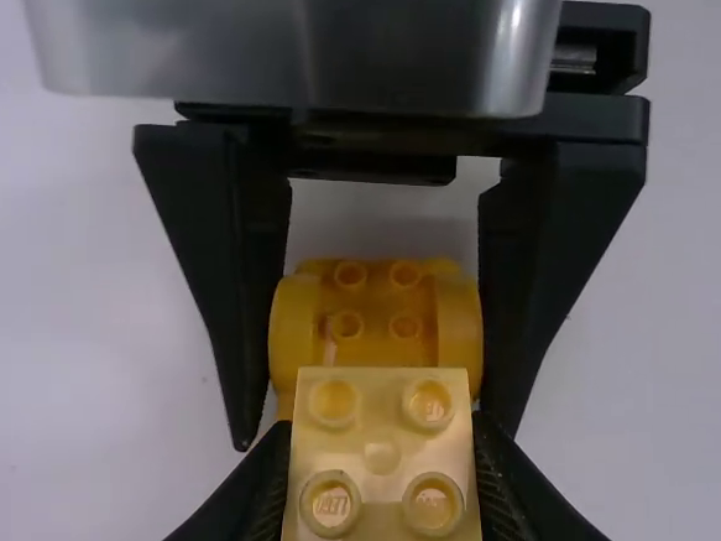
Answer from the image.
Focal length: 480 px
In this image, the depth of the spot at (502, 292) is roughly 12 cm.
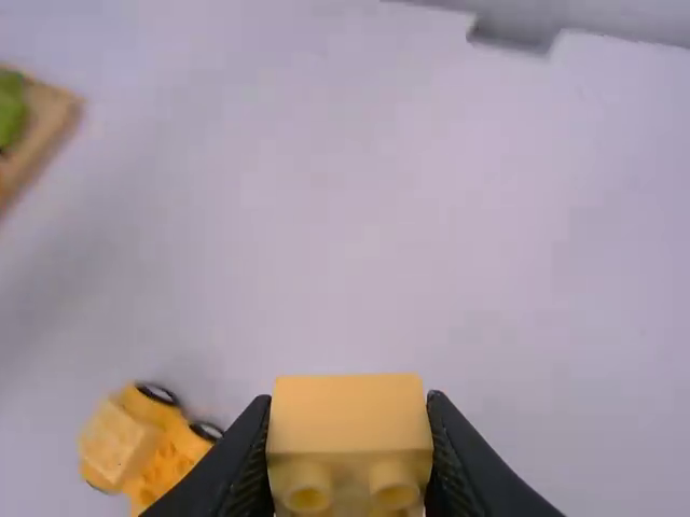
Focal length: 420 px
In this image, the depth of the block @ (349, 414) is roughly 8 cm.
